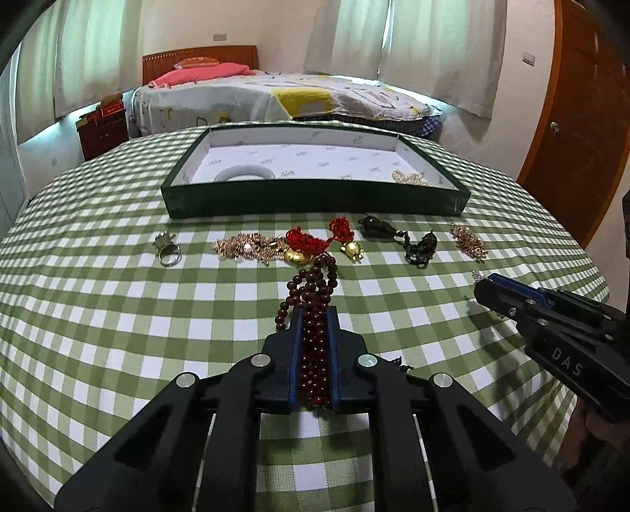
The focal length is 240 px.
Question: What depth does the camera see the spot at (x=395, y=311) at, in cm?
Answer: Approximately 15.4 cm

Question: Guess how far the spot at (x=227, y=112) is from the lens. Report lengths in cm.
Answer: Approximately 63.8 cm

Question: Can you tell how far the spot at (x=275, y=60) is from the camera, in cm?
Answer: Approximately 201.7 cm

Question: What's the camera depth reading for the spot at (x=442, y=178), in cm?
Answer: Approximately 28.8 cm

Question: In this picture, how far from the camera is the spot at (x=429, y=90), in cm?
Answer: Approximately 124.7 cm

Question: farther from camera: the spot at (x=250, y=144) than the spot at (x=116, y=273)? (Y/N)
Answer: Y

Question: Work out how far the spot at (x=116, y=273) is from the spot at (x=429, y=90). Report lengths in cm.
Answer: Approximately 183.9 cm

